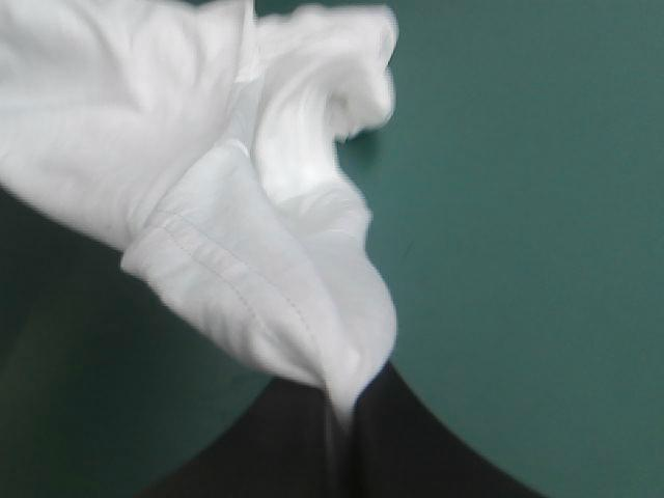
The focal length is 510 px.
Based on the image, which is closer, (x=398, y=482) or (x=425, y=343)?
(x=398, y=482)

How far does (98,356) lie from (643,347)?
38.2cm

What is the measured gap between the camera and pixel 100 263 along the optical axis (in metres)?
0.37

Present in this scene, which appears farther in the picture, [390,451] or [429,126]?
[429,126]

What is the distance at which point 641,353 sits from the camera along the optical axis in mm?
370

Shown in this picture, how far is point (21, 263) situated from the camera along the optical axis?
36.4 cm

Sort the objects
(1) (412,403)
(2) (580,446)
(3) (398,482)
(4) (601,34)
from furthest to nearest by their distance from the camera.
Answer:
(4) (601,34), (2) (580,446), (1) (412,403), (3) (398,482)

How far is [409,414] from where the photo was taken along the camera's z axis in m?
0.08

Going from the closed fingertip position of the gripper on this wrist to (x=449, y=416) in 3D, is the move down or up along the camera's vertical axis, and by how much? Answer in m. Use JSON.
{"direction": "down", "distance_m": 0.100}

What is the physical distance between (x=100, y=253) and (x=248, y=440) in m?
0.33

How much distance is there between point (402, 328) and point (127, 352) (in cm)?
19.0

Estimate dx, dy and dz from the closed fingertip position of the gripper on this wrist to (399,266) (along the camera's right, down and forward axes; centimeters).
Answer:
(5.0, -0.2, 25.5)

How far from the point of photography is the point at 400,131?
401 millimetres

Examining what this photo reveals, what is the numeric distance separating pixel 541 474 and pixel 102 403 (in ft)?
0.97

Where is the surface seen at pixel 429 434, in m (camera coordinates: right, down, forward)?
(0.014, 0.031, 0.076)

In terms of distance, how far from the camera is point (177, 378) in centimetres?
34.8

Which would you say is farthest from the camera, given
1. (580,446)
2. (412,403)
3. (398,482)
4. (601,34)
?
(601,34)

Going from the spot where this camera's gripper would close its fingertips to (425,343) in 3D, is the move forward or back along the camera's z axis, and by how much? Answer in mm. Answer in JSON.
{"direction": "forward", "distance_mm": 243}

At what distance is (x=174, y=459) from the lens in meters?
0.34

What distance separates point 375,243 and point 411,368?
0.09 metres

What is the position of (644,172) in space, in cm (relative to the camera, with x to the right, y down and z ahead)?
(24.2, -4.0, 40.0)

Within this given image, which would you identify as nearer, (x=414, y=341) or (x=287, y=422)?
(x=287, y=422)

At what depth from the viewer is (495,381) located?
0.36 metres

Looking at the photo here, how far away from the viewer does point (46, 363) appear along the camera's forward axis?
0.35 m

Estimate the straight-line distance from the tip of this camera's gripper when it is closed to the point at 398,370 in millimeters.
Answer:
252

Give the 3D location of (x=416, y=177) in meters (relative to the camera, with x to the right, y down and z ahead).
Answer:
(0.066, -0.036, 0.393)

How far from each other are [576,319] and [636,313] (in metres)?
0.04
